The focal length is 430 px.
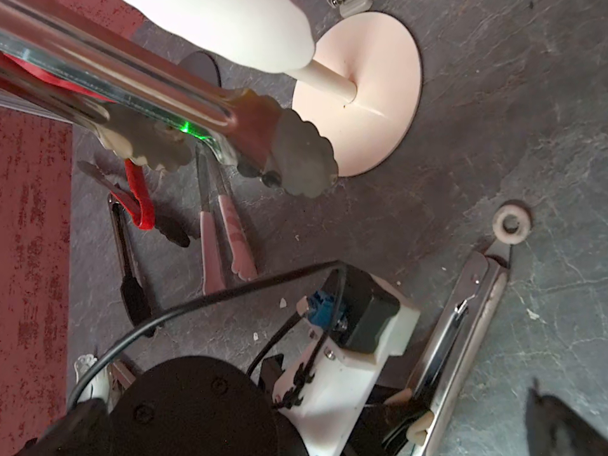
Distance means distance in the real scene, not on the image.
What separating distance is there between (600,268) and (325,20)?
11.90 inches

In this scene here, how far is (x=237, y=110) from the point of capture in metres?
0.19

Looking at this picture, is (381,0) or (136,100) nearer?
(136,100)

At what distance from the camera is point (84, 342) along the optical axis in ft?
2.31

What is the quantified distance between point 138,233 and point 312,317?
1.518ft

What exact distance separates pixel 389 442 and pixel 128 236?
0.49m

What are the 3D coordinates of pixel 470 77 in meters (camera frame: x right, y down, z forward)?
(0.123, -0.104, 0.304)

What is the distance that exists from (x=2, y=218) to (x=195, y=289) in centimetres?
50.6

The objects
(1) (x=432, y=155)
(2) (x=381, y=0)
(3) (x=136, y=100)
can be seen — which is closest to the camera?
(3) (x=136, y=100)

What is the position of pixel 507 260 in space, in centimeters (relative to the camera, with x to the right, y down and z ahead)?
(13.5, 1.9, 28.1)

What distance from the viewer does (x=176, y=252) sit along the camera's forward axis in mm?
548

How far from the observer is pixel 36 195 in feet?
2.75

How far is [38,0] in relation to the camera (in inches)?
5.78

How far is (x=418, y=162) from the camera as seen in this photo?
1.077ft

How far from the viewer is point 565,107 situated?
0.860ft

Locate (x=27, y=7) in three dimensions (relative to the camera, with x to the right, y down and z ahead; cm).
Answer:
(-9.6, -7.1, 14.4)

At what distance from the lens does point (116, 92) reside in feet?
0.55

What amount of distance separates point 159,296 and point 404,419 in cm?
38.3

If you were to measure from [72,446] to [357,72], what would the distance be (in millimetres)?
339

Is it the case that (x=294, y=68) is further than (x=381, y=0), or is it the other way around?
(x=381, y=0)

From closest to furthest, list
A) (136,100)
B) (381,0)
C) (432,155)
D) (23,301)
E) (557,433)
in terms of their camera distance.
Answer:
(557,433) → (136,100) → (432,155) → (381,0) → (23,301)

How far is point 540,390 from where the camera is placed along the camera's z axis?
265mm

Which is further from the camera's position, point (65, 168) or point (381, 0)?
point (65, 168)
